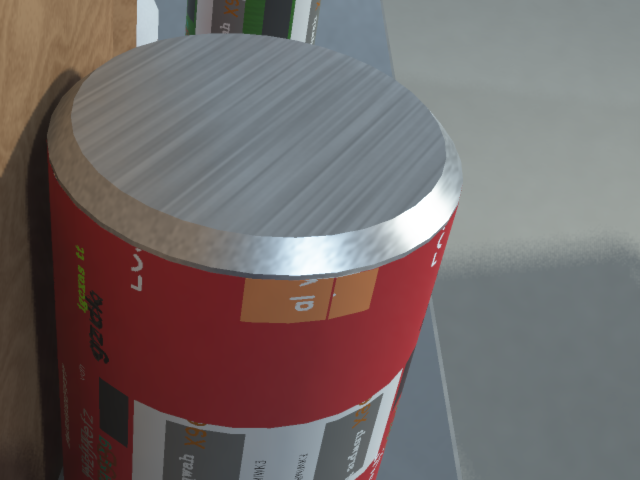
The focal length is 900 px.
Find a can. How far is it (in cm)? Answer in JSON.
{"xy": [240, 259], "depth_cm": 13.4}
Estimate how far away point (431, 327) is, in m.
0.29
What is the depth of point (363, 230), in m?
0.14
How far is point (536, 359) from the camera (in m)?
1.52
